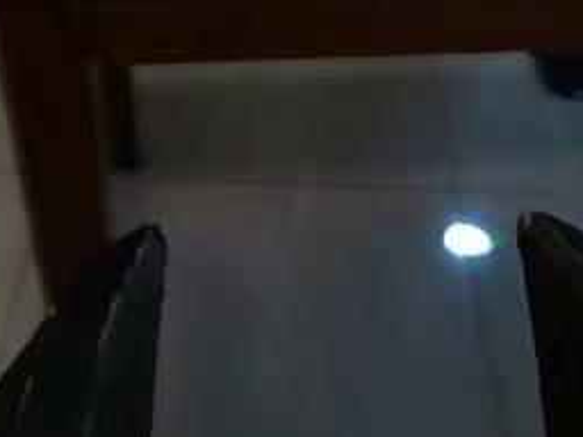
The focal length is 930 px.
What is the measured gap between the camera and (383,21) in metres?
0.401

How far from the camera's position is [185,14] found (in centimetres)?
38.5

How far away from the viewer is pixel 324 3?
39.1 centimetres

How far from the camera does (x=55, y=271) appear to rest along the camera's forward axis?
47.1 centimetres

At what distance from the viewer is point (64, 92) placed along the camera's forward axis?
1.322 ft

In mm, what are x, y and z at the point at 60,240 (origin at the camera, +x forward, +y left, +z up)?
(457, 113, -10)

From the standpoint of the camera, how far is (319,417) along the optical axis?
0.979m

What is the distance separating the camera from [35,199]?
44.0 cm

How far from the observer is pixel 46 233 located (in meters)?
0.452

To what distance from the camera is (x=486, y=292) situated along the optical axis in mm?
1124
